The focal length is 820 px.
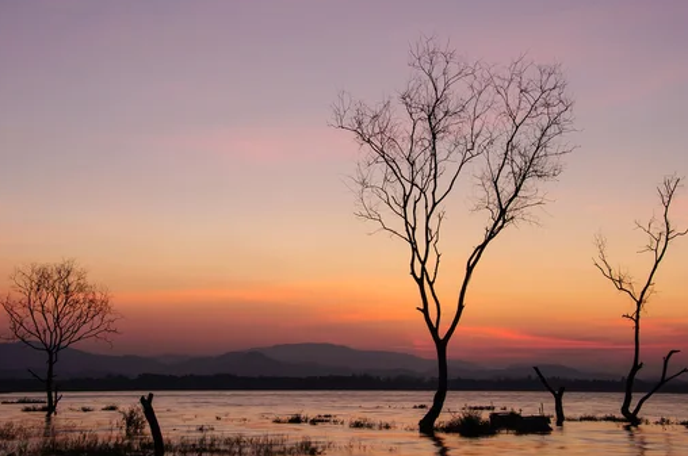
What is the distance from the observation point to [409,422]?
60.9 m

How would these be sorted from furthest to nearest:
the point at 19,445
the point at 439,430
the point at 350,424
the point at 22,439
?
the point at 350,424 > the point at 439,430 > the point at 22,439 > the point at 19,445

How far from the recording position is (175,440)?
41524 millimetres

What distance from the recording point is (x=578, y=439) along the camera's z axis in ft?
140

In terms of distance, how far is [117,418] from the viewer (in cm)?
6381

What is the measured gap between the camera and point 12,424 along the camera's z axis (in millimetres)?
53434

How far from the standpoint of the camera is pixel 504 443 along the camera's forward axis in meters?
39.7

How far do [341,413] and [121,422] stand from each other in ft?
92.5

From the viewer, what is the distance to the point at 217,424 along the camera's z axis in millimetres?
59096

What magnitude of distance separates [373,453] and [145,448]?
950 cm

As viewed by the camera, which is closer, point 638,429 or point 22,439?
point 22,439

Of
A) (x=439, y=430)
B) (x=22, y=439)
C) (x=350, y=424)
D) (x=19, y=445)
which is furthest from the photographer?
(x=350, y=424)

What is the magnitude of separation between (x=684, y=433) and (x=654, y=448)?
537 inches

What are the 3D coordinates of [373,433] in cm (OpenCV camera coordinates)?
(168, 1189, 4743)

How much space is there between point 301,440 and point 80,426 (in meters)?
18.0

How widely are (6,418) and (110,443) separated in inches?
1219

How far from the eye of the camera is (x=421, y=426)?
46521mm

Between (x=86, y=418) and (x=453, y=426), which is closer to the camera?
(x=453, y=426)

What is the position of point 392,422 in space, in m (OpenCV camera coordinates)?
(3.54, 14.40, 60.62)

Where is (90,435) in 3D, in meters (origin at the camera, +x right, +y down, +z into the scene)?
(-13.31, 10.88, 43.08)

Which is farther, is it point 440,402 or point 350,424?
point 350,424

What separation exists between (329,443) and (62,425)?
22.5m

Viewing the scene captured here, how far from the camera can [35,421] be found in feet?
190
